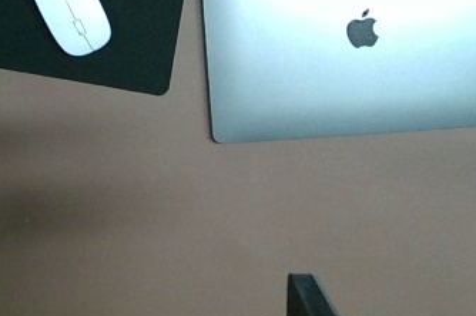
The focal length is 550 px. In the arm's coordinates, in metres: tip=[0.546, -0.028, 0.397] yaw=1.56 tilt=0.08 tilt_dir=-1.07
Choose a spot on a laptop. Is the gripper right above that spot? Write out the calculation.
Laptop: pixel (372, 24)
Spot straight below the gripper: (179, 91)
Gap right in the picture ≈ 0.190 m
Gap up in the picture ≈ 0.065 m
Picture right, in the arm's axes = (cos(yaw), sin(yaw)) = (cos(1.56), sin(1.56)) = (0.011, 1.000)
Picture up, in the arm's axes = (-sin(yaw), cos(yaw)) = (-1.000, 0.011)
Move = gap right · picture right + gap up · picture up = 0.190 · (0.011, 1.000) + 0.065 · (-1.000, 0.011) = (-0.063, 0.191) m
New position = tip + move = (0.546, -0.028) + (-0.063, 0.191) = (0.483, 0.163) m
Length of the move = √((-0.063)² + 0.191²) = 0.201 m
Lined up (within 0.02 m)? 0.201 ≥ 0.02, so no
